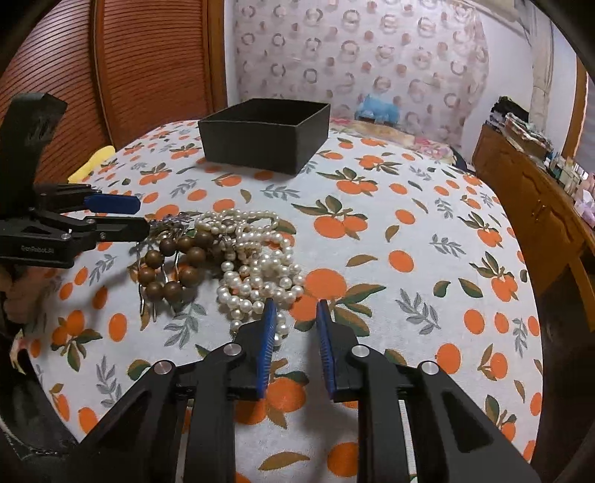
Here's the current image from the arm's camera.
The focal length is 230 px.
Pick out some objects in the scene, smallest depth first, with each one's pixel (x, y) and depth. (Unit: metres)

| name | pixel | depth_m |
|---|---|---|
| white pearl necklace | [260, 264] | 0.142 |
| black box | [281, 135] | 0.203 |

